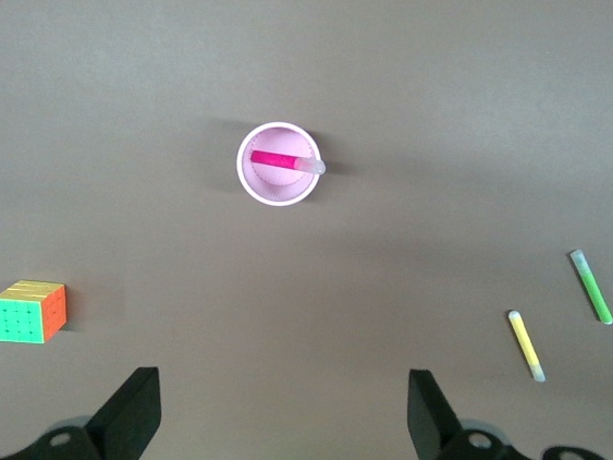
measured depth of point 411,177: 22 inches
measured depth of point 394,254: 23 inches
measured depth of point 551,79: 21 inches
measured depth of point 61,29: 20 inches
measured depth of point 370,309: 24 inches
